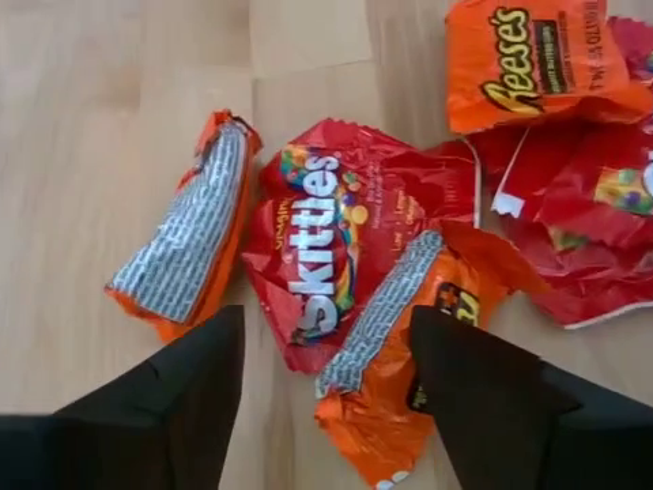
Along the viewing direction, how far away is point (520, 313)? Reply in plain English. Around 0.134 m.
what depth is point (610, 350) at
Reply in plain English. Point (610, 350) sits about 0.129 m away.
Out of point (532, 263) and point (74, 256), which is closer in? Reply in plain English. point (532, 263)
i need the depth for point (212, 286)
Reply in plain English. Around 0.133 m.
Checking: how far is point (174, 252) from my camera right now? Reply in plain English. It's 0.130 m away.
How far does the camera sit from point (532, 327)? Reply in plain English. Approximately 0.133 m.
